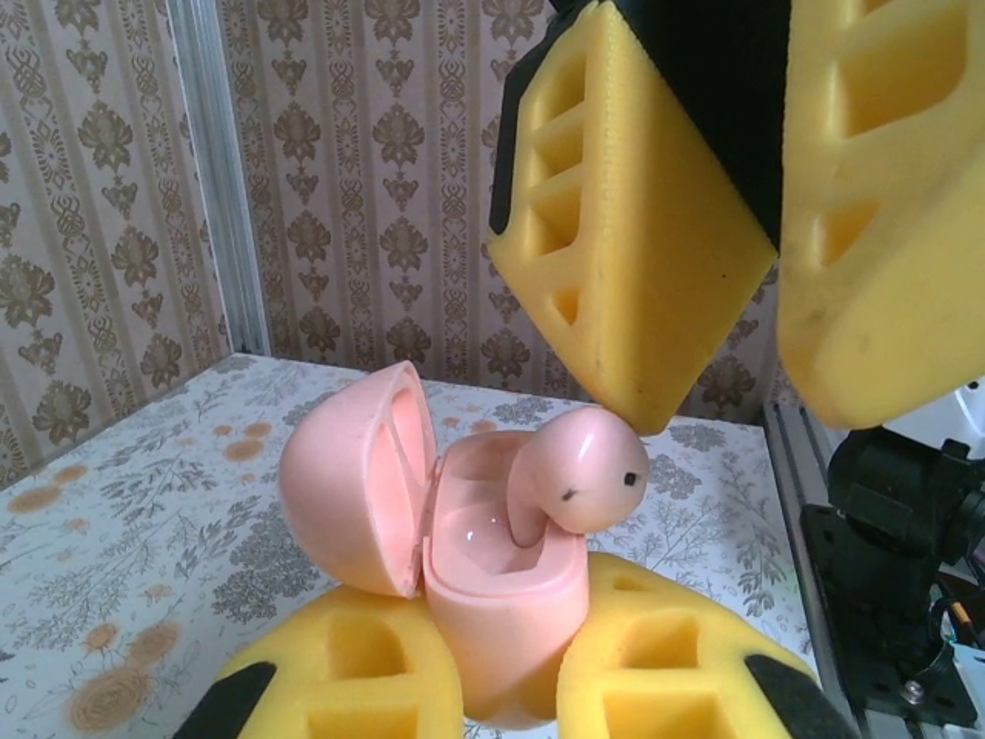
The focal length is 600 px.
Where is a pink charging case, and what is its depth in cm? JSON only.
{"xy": [385, 516], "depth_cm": 6.8}
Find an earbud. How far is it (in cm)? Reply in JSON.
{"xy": [579, 473], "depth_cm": 7.5}
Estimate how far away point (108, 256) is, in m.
0.680
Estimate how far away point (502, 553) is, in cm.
7.6
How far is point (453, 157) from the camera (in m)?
0.722
